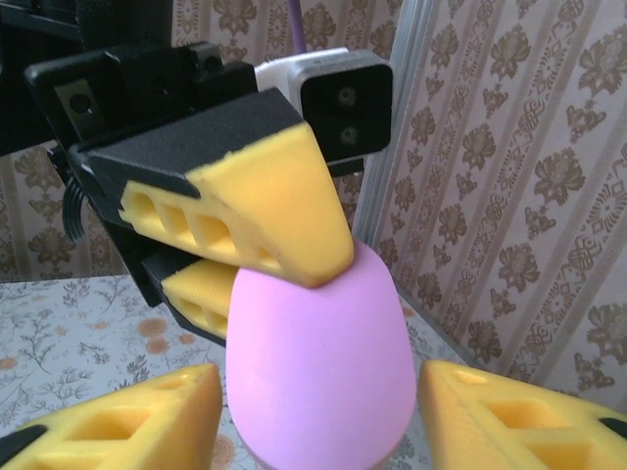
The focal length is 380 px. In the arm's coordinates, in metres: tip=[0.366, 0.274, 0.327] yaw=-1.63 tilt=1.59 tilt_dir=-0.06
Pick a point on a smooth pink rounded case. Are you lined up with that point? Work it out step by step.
Smooth pink rounded case: at (320, 376)
Where the gripper would land if lowered straight down: (321, 380)
Error right in the picture: about -0.003 m
Error up in the picture: about -0.013 m
Picture right, in the arm's axes = (cos(yaw), sin(yaw)) = (cos(-1.63), sin(-1.63)) = (-0.059, -0.998)
Picture up, in the arm's axes = (-sin(yaw), cos(yaw)) = (0.998, -0.059)
Move = error right * picture right + error up * picture up = -0.003 * (-0.059, -0.998) + (-0.013) * (0.998, -0.059) = (-0.013, 0.004) m
Goal = tip + move = (0.366, 0.274) + (-0.013, 0.004) = (0.353, 0.278) m
Length of the move = sqrt((-0.013)^2 + 0.004^2) = 0.014 m
Lined up (within 0.02 m)? 0.014 < 0.02, so yes
